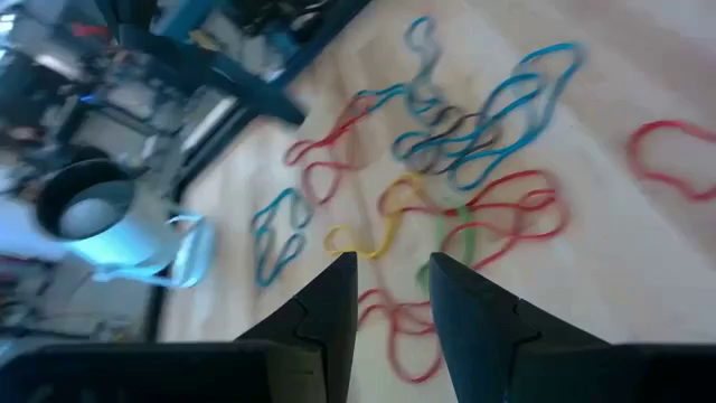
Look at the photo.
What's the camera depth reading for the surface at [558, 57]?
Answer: 10.6 inches
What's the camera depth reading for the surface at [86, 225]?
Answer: 16.0 inches
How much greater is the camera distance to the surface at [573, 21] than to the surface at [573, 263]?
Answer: 2.6 inches
